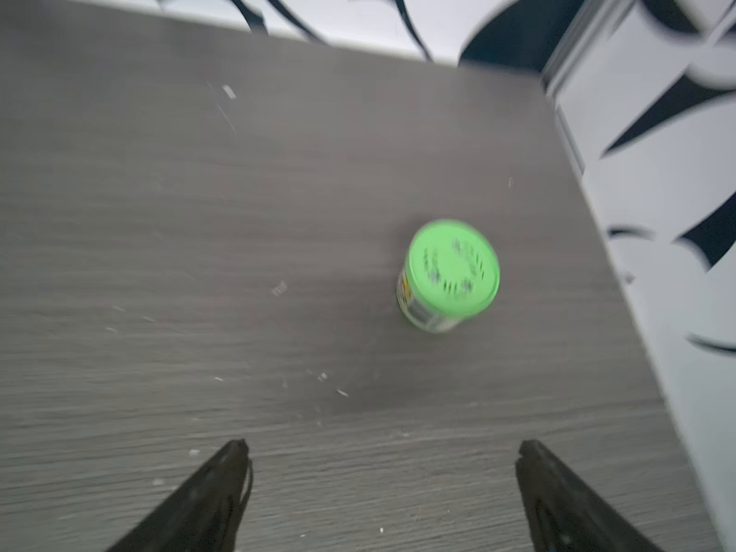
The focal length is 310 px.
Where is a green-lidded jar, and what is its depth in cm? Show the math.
Location: (450, 273)
Endpoints: (403, 262), (495, 294)
Size in pixels = sqrt((495 - 403)^2 + (294 - 262)^2) = 97 px
True size ≈ 7.2 cm
Depth = focal length * true size / size in pixels = 310 * 7.2 / 97 = 23.0 cm
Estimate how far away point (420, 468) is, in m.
0.219
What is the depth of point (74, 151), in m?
0.274
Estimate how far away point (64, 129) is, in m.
0.281
